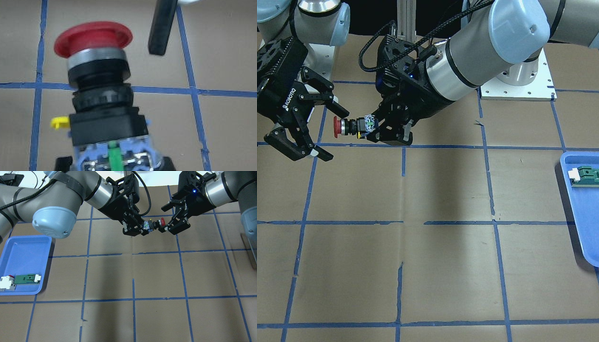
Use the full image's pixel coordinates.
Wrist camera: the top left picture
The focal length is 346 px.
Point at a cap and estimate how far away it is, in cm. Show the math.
Position in the image: (93, 37)
Endpoints: (53, 44), (130, 31)
Size in pixels = √((130 − 53)² + (44 − 31)²) = 78 px
Physical size ≈ 3.9 cm
Distance = focal length × physical size / size in pixels = 346 × 3.9 / 78 = 17.3 cm
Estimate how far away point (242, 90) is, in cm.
50.5
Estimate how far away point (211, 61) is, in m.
0.522
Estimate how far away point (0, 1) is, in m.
0.532
